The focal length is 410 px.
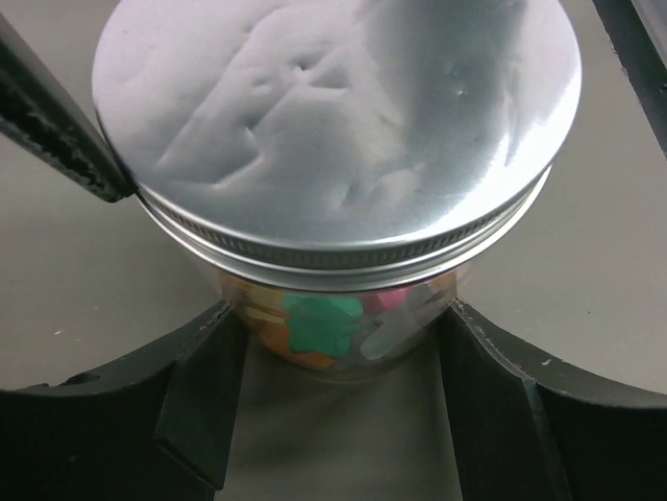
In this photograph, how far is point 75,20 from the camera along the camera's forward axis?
218mm

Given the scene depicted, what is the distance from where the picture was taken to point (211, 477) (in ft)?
0.335

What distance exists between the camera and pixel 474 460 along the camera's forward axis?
99 millimetres

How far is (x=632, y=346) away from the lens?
0.473ft

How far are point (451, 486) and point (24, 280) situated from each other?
17.5cm

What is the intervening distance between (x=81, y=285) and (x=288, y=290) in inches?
5.17

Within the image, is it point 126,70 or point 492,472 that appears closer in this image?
point 126,70

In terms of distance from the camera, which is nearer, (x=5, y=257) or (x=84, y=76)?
(x=5, y=257)

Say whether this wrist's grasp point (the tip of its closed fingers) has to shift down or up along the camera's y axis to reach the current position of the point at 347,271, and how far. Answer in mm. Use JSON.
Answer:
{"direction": "up", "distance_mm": 16}

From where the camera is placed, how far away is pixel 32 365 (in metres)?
0.146

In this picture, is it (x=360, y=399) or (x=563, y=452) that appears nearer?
(x=563, y=452)

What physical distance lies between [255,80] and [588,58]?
203 millimetres

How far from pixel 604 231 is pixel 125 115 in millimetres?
172

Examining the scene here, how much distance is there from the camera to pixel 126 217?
0.169 meters

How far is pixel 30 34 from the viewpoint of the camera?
0.703 feet

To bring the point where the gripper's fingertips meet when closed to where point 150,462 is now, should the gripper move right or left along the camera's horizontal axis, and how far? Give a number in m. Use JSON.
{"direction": "left", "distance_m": 0.034}

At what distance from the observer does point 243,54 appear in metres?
0.068

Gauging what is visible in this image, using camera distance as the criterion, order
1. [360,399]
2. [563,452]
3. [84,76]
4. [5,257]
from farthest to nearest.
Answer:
[84,76] > [5,257] > [360,399] > [563,452]

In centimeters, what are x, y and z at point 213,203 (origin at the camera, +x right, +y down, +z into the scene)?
(-1.7, -0.7, 5.6)

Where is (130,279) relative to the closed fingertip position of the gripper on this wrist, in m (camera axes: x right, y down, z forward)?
(-0.082, -0.008, 0.009)

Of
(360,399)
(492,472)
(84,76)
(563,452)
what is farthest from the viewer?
(84,76)

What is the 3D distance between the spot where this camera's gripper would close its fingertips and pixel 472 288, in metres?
0.050

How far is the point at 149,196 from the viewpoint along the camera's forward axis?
0.196 ft

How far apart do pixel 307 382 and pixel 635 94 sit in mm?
198

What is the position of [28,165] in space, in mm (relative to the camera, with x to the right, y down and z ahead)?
(-139, -38, 181)

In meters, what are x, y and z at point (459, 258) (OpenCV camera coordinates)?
(0.019, 0.001, 0.063)
